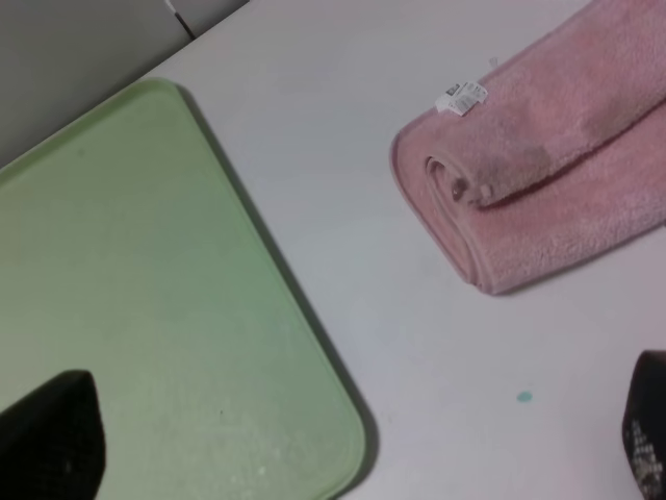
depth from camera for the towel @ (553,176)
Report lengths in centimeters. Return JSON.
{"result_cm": 42.5}

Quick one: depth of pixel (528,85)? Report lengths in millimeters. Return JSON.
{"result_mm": 470}

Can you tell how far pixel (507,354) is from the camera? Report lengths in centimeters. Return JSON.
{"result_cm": 42.1}

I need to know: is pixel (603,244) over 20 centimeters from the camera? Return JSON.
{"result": true}

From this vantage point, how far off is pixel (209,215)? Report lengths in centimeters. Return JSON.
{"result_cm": 55.2}

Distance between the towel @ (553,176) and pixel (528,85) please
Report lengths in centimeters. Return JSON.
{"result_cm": 8.4}

